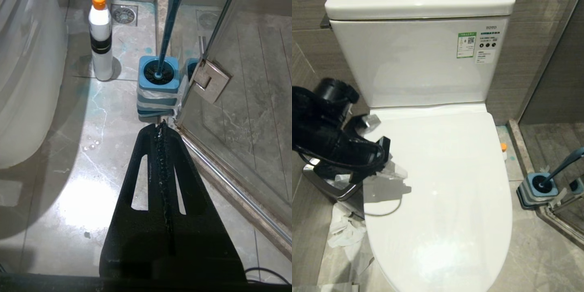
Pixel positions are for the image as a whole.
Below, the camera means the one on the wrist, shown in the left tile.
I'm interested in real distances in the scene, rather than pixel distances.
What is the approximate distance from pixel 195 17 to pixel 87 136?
434 millimetres

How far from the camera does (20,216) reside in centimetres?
65.2

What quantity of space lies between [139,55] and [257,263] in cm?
69.5

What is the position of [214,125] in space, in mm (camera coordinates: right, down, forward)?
(157, -47, 614)

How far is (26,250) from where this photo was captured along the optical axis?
0.625 m

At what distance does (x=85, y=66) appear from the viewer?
0.846 meters

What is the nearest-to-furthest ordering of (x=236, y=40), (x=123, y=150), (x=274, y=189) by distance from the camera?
(x=236, y=40)
(x=274, y=189)
(x=123, y=150)

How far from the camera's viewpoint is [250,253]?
0.665 m

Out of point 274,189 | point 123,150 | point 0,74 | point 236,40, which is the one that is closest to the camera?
point 0,74

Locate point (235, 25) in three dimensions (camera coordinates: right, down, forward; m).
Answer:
(0.139, -0.187, 0.418)

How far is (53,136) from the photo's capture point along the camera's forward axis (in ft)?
2.446

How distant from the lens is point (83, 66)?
84.4cm

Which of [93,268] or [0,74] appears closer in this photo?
[0,74]

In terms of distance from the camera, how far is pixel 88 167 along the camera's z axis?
72.0cm

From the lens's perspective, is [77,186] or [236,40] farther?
[77,186]

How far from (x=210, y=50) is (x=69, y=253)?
550 mm

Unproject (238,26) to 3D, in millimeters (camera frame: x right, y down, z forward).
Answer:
(143, -184, 416)

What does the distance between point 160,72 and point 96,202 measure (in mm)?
374

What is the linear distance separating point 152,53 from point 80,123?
34.7cm

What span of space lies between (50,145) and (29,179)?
109 millimetres

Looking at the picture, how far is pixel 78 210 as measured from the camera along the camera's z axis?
0.672m

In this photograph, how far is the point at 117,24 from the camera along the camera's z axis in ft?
3.013
